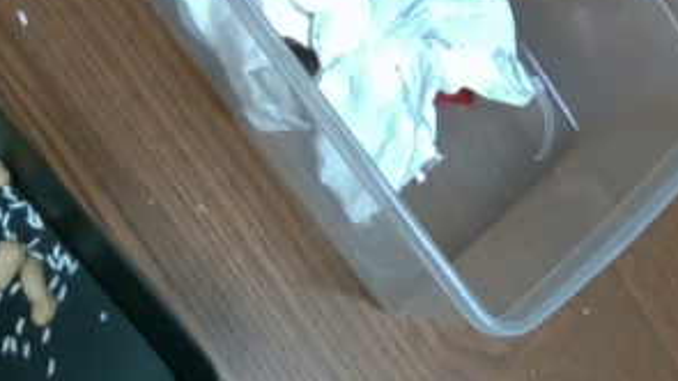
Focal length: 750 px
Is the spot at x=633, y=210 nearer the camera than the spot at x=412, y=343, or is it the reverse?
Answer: The spot at x=633, y=210.
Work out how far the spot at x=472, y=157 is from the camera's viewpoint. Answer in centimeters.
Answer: 40.0 cm.
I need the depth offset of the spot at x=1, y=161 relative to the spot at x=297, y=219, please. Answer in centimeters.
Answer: -5.0 cm.
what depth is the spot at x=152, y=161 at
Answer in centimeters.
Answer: 33.6 cm.
